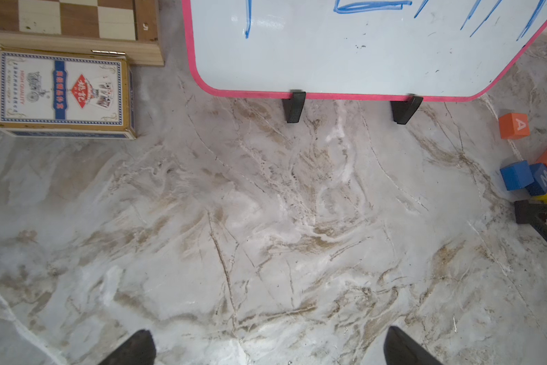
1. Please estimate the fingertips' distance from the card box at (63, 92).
Approximately 0.227 meters.
